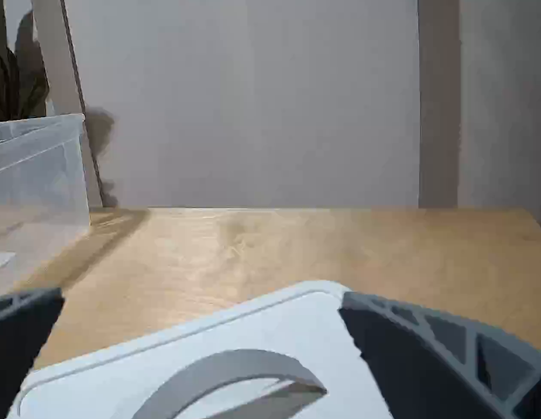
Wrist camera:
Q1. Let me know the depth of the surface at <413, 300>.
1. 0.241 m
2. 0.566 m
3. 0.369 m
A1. 3

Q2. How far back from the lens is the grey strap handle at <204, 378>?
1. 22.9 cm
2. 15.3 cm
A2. 1

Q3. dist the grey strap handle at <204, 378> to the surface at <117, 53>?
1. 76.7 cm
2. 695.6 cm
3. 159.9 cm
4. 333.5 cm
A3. 3

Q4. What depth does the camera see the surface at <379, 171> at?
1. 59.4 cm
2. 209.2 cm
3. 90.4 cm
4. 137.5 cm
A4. 4

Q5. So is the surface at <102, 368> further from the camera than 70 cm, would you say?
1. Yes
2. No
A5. 2

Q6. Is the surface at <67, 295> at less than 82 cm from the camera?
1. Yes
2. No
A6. 1

